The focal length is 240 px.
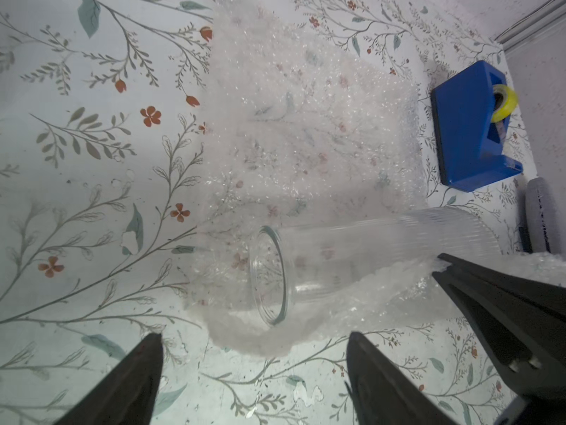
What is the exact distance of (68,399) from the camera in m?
0.13

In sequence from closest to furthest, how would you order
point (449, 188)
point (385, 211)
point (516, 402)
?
1. point (516, 402)
2. point (385, 211)
3. point (449, 188)

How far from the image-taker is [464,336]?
1.015ft

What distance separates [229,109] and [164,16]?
0.10 m

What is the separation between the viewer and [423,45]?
0.40m

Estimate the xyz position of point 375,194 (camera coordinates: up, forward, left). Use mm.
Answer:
(19, 282, -104)

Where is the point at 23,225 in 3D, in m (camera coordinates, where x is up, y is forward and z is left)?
(-0.008, 0.139, 0.168)

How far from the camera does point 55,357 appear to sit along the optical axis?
13.5cm

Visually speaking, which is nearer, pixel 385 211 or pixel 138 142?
pixel 138 142

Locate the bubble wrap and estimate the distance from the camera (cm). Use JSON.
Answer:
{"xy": [305, 109], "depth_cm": 26.1}

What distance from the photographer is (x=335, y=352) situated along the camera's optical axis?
0.22 m

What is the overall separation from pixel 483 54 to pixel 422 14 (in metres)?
0.17

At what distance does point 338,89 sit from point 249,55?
11.2 cm

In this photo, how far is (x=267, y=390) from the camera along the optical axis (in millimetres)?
188

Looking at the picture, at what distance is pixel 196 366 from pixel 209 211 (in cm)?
10.9

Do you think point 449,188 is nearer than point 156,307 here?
No

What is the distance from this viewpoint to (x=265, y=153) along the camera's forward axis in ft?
0.75

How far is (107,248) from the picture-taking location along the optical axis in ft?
0.52
